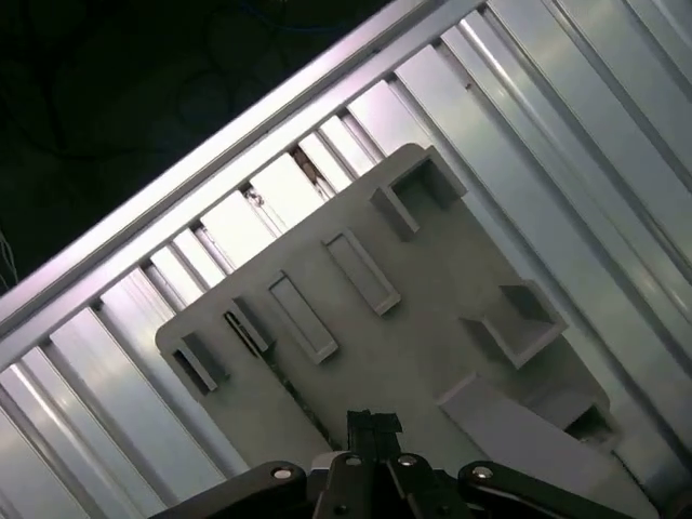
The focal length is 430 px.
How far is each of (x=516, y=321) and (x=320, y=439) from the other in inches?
5.61

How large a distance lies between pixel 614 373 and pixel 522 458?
6.49 inches

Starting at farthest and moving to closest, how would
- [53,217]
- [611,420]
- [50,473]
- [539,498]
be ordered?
[53,217], [50,473], [611,420], [539,498]

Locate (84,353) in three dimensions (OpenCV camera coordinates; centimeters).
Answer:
(-16.3, 5.5, 26.7)

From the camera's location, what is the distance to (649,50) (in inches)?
11.33

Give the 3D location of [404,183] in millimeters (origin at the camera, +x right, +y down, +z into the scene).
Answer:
(36, -49, 255)

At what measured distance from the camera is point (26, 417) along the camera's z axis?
266mm

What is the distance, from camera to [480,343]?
269 millimetres

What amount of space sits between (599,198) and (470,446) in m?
0.184

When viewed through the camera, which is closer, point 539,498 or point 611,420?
point 539,498

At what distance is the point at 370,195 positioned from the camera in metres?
0.270

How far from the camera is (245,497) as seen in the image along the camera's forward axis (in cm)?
9.8

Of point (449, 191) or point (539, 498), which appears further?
point (449, 191)

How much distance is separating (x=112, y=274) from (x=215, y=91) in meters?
0.952

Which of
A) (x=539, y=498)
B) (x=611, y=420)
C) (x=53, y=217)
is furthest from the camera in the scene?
(x=53, y=217)

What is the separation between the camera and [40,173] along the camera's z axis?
3.509ft

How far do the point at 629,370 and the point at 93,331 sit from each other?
0.349 meters

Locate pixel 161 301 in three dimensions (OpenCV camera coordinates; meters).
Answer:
(-0.115, 0.022, 0.270)

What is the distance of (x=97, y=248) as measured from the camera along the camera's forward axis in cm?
26.8

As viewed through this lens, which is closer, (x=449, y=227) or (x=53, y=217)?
(x=449, y=227)

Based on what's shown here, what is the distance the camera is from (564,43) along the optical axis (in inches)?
11.25

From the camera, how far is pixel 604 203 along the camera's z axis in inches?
11.18

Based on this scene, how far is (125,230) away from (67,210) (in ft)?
3.223
